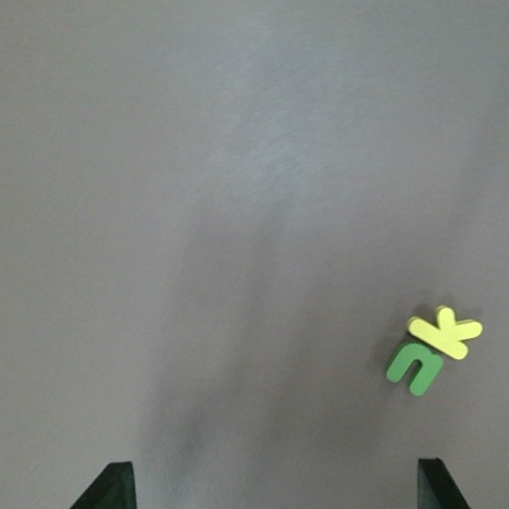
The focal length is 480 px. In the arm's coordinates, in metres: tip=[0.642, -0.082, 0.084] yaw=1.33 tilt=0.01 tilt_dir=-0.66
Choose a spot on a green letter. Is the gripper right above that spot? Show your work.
Green letter: pixel (427, 370)
Going straight down, the gripper lands at: (286, 385)
Offset right in the image ≈ 0.073 m
Offset up in the image ≈ 0.009 m
Image right, in the arm's axes = (cos(yaw), sin(yaw)) = (cos(1.33), sin(1.33)) = (0.238, 0.971)
Image up, in the arm's axes = (-sin(yaw), cos(yaw)) = (-0.971, 0.238)
Move = offset right × image right + offset up × image up = 0.073 × (0.238, 0.971) + 0.009 × (-0.971, 0.238) = (0.009, 0.073) m
Target = tip + move = (0.642, -0.082) + (0.009, 0.073) = (0.651, -0.009) m
Length of the move = √(0.009² + 0.073²) = 0.074 m
Lined up (within 0.02 m)? 0.074 ≥ 0.02, so no
